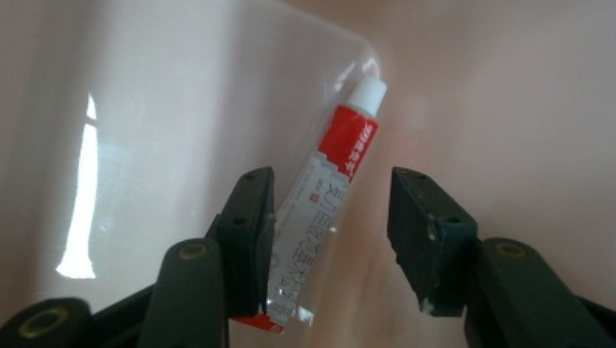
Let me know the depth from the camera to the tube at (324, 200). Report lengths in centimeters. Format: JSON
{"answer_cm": 15}
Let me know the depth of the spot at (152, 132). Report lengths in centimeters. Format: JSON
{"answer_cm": 14}
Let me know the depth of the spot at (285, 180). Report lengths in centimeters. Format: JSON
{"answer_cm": 16}
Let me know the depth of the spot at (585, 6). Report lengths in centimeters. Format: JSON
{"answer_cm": 8}
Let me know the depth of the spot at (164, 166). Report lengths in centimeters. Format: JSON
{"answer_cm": 14}
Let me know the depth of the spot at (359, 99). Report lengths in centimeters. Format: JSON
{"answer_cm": 15}
